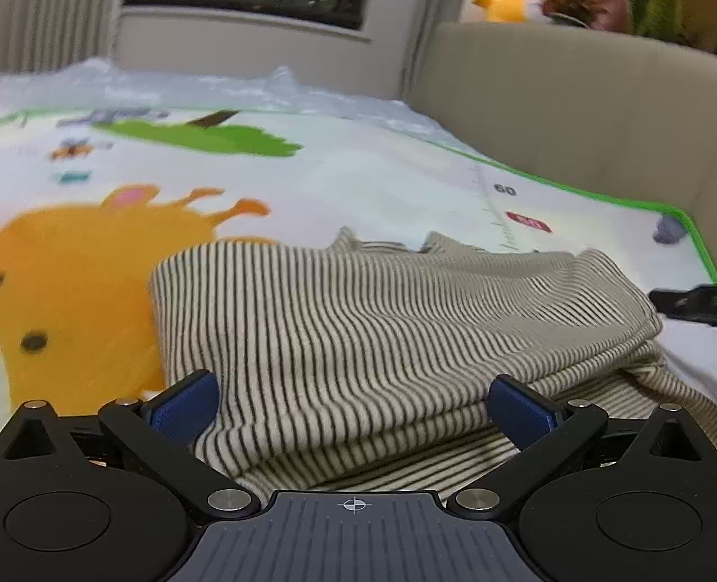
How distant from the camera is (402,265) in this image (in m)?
0.199

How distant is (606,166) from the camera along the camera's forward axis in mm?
547

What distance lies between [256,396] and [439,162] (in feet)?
1.612

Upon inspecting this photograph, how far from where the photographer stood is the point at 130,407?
0.294ft

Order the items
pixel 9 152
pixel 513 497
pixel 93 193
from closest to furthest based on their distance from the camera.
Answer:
pixel 513 497 → pixel 93 193 → pixel 9 152

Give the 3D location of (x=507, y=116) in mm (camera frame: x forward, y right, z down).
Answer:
(797, 316, -365)

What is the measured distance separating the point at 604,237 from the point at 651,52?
32.8 cm

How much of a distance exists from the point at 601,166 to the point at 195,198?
1.905ft

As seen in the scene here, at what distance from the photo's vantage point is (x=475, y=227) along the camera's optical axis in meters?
0.390

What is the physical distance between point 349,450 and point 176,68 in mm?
2144

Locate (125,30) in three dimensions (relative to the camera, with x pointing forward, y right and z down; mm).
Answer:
(1540, -1144, -1270)

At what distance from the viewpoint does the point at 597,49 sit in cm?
55.2

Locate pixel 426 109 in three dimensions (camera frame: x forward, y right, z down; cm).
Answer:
(118.1, 20.7, -54.6)

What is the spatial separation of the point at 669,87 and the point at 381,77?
69.90 inches

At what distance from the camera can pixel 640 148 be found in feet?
1.584

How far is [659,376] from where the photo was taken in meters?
0.177

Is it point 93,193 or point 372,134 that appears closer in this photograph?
point 93,193

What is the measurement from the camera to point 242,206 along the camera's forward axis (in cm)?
28.2

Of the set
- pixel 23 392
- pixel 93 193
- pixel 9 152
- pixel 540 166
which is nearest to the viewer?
pixel 23 392

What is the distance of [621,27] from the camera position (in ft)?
2.602

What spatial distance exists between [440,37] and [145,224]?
4.036ft

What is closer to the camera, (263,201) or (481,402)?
(481,402)

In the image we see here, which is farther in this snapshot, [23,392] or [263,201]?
[263,201]
